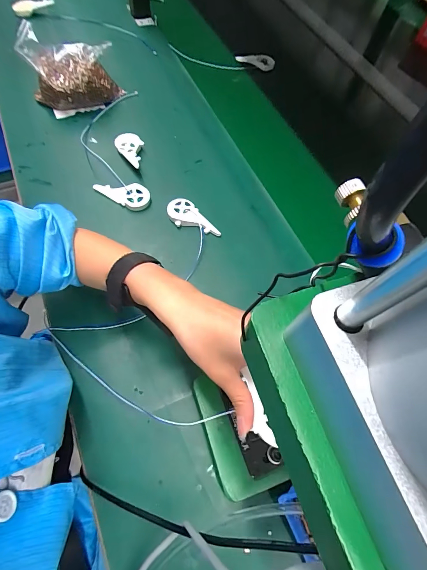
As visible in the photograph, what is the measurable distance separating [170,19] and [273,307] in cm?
113.9

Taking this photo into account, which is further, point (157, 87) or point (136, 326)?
point (157, 87)

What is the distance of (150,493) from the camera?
0.329 m

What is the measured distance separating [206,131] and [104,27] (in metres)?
0.458

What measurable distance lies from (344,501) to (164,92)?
75.7 cm

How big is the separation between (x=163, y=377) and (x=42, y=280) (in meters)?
0.183

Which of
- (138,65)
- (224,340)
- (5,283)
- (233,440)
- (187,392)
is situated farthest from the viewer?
(138,65)

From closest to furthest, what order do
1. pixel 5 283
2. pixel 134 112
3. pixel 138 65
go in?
pixel 5 283, pixel 134 112, pixel 138 65

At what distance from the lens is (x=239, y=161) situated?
545mm

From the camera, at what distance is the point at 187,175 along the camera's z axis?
0.544 metres

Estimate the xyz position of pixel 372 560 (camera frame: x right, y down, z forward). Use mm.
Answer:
(43, 74, 81)

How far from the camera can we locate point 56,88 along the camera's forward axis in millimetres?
559

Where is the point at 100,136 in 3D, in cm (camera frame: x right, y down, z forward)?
(-21.2, -27.8, 56.4)

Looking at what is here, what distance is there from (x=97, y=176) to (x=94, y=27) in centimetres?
53.0

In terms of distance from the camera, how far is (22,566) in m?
0.207

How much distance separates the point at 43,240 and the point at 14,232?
0.025 metres

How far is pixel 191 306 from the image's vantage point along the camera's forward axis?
24.2cm

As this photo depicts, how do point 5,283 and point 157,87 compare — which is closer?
point 5,283

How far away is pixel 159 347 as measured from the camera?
0.400 m

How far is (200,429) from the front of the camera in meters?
0.360

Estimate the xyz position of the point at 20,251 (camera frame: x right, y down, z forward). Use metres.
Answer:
(-0.177, -0.031, 0.275)

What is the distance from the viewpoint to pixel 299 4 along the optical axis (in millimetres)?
906

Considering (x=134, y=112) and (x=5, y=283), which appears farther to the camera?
(x=134, y=112)
